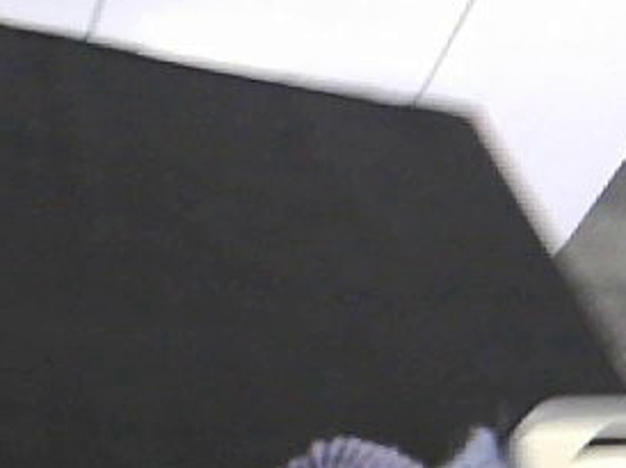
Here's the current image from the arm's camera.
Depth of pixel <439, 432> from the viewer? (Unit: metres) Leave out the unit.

0.850

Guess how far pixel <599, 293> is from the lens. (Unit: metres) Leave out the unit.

2.350

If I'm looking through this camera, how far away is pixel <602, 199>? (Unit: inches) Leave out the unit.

104.8

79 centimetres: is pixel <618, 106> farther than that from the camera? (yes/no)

yes

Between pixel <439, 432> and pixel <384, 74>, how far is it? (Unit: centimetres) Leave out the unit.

50.0

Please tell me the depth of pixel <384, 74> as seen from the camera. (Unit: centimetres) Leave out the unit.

123.1

